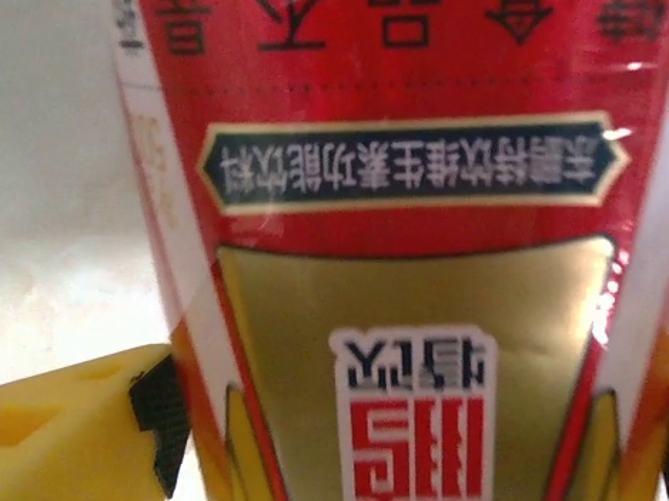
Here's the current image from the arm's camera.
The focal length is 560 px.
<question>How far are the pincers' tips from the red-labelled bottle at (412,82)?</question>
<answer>6.1 centimetres</answer>
